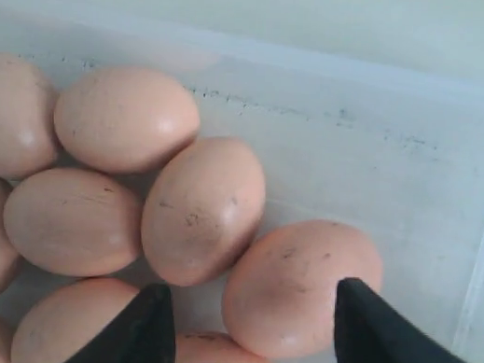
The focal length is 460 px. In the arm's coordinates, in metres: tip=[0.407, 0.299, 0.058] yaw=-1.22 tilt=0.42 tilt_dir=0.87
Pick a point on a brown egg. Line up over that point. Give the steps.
Brown egg: at (206, 200)
Spot straight below the gripper: (269, 293)
Offset right in the image: about -0.022 m
Offset up in the image: about 0.029 m
Image right, in the arm's axes = (cos(yaw), sin(yaw)) = (cos(-1.22), sin(-1.22)) = (0.344, -0.939)
Image up, in the arm's axes = (-sin(yaw), cos(yaw)) = (0.939, 0.344)
Move = offset right * image right + offset up * image up = -0.022 * (0.344, -0.939) + 0.029 * (0.939, 0.344) = (0.020, 0.031) m
Target = tip + move = (0.407, 0.299) + (0.020, 0.031) = (0.427, 0.330) m
Distance to move = sqrt(0.020^2 + 0.031^2) = 0.037 m
Lined up already (within 0.02 m)? 0.037 >= 0.02, so no
